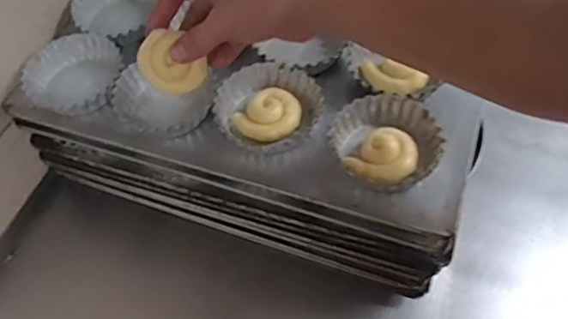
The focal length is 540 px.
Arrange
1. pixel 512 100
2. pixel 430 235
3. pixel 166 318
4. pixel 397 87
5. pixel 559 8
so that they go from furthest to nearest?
1. pixel 166 318
2. pixel 397 87
3. pixel 430 235
4. pixel 512 100
5. pixel 559 8

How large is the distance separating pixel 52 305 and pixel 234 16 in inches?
16.28

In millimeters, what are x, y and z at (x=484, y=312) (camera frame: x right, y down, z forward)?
(211, 161, 572)

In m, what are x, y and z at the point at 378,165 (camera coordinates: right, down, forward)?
(0.082, 0.005, 0.470)

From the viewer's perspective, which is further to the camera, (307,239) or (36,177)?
(36,177)

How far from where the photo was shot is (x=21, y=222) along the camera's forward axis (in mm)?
635

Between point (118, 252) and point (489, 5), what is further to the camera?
point (118, 252)

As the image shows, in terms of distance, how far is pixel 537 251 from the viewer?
0.610 metres

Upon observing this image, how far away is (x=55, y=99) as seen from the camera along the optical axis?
56.7cm

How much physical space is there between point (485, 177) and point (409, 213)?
259 mm

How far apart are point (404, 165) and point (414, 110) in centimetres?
5.7

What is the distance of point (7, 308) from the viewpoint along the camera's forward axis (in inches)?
23.58

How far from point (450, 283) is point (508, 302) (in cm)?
6.1

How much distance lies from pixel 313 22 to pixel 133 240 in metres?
0.388

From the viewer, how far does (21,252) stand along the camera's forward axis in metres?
0.626

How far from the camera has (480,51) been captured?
34.5cm

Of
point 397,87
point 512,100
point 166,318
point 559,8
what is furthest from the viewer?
point 166,318

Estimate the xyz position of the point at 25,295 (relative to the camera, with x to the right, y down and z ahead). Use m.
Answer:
(-0.290, 0.153, 0.611)

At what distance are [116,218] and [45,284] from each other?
0.107 metres

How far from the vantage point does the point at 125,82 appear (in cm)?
54.2

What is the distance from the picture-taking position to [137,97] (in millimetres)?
543

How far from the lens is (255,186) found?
1.608ft
